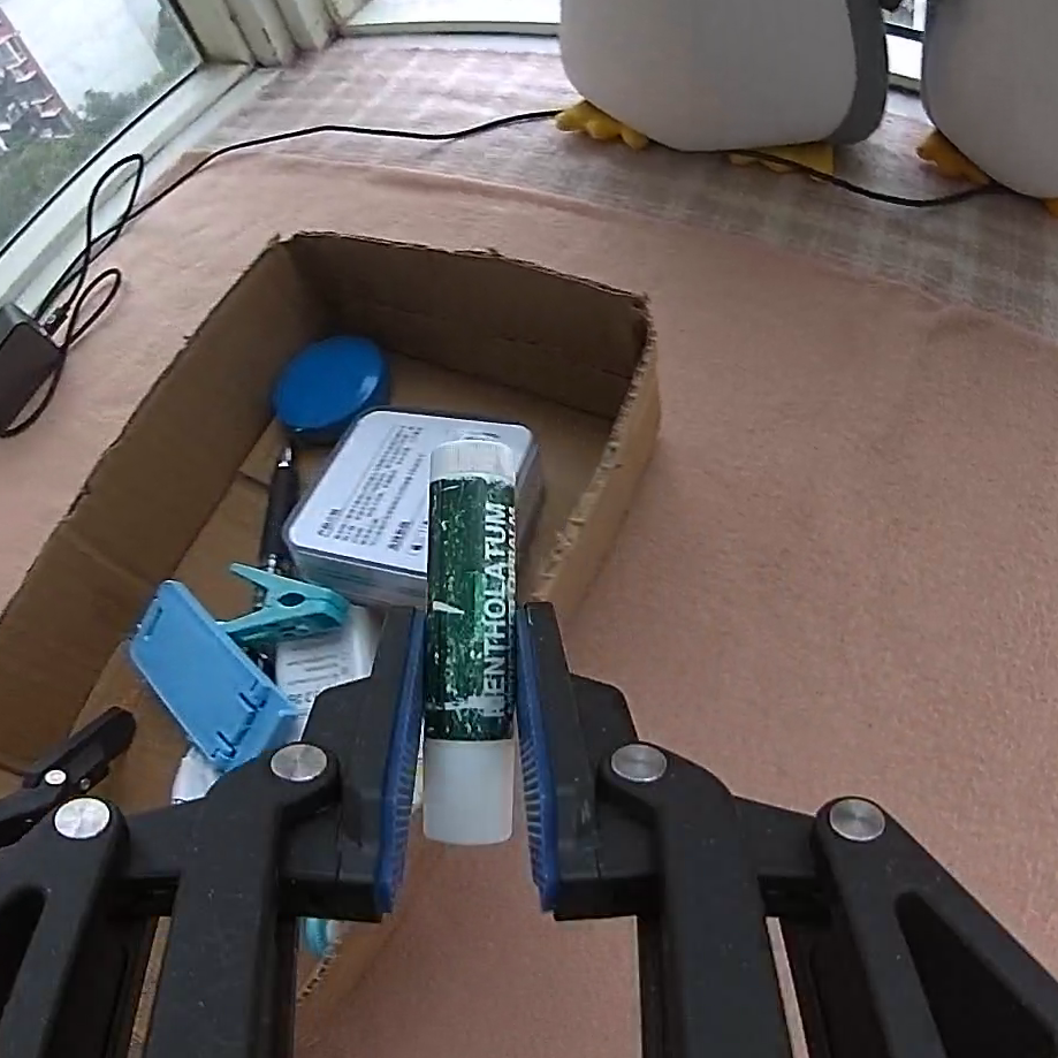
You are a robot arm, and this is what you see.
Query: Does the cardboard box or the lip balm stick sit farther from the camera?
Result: the cardboard box
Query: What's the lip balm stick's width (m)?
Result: 0.014 m
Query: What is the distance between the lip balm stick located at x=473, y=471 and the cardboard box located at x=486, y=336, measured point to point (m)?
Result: 0.152 m
